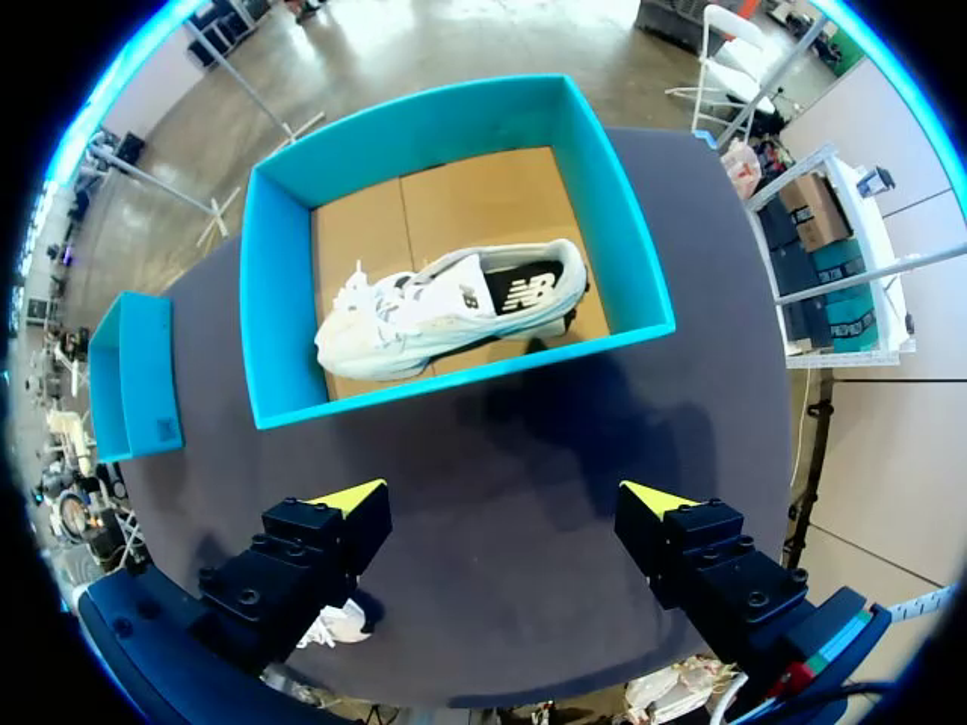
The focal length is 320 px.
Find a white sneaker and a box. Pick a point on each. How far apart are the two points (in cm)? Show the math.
White sneaker: pixel (384, 331), depth ≈ 26.9 cm
Box: pixel (411, 135), depth ≈ 28.4 cm
Offset across the image ≈ 24.0 cm
Depth offset = 28.4 − 26.9 = 1.5 cm
Straight-line distance = √(offset across the image² + depth offset²) = √(24.0² + 1.5²) = 24.0 cm
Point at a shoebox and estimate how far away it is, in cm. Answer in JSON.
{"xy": [451, 135], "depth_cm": 30.4}
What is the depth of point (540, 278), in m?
0.315
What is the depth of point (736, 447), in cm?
36.4
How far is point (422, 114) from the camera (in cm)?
25.4
